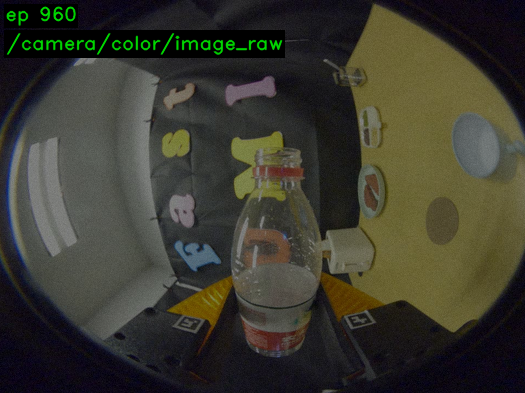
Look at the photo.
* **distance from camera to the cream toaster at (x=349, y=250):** 20.4 inches
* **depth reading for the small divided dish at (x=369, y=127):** 20.2 inches
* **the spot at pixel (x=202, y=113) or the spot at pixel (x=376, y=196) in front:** The spot at pixel (x=376, y=196)
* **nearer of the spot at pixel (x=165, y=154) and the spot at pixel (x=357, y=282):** The spot at pixel (x=357, y=282)
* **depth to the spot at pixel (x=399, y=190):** 15.4 inches
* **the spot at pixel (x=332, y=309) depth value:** 2.9 inches
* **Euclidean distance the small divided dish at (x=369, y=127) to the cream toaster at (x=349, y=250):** 19.9 inches
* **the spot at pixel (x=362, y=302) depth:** 3.0 inches
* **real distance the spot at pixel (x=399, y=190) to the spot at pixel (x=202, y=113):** 42.2 inches
